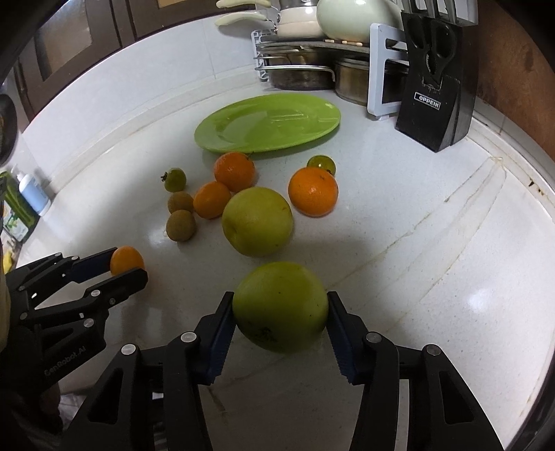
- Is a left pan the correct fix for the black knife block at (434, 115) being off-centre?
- No.
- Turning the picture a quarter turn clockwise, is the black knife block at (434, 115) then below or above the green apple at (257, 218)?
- Below.
